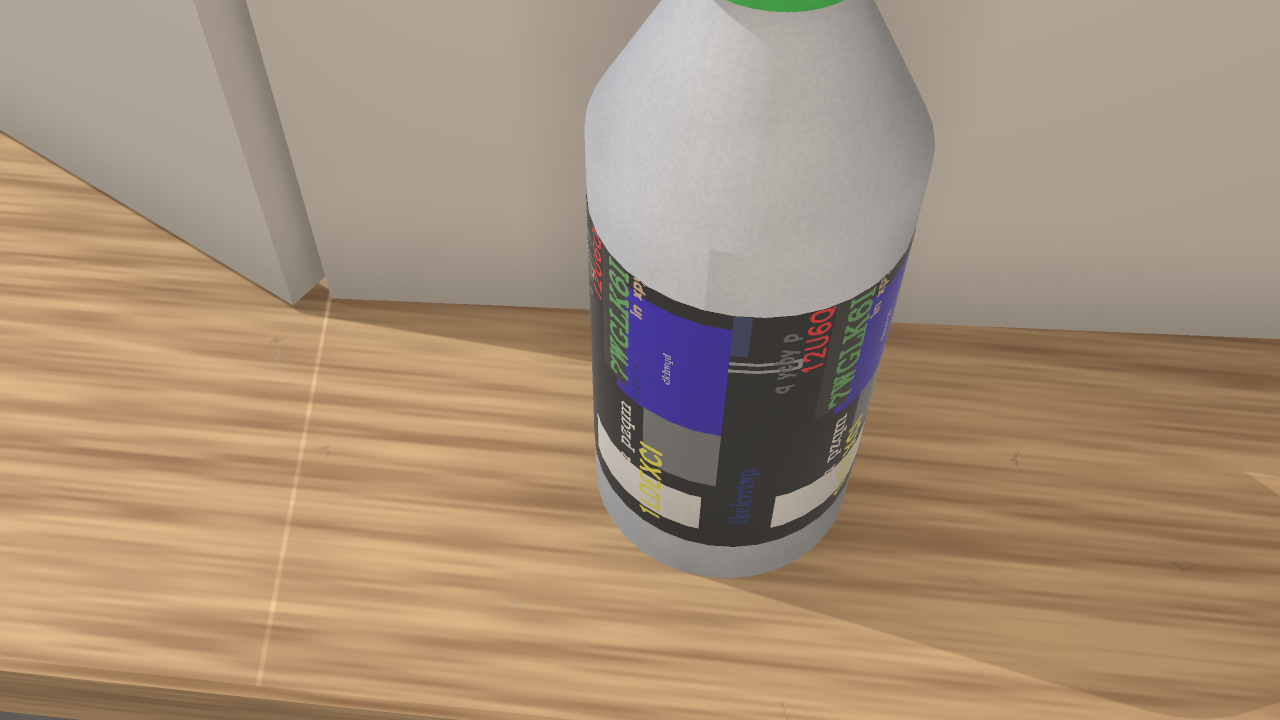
Need depth of the spot at 1022,205 from the camera.
[1] 145 mm
[2] 622 mm
[3] 1291 mm
[4] 300 mm

[4] 300 mm

Now determine: the spot at 897,350 or the spot at 1123,31, which is farther from the camera?
[1] the spot at 1123,31
[2] the spot at 897,350

[2] the spot at 897,350

Can you tell me which is farther away, the spot at 605,224 or the spot at 243,701?
[1] the spot at 605,224
[2] the spot at 243,701

[2] the spot at 243,701

What distance is the spot at 348,117 from the camera at?
[1] 552 mm
[2] 288 mm
[3] 78 mm
[4] 150 mm

[2] 288 mm

Say the depth of the spot at 478,574.
[1] 168 mm
[2] 290 mm

[2] 290 mm

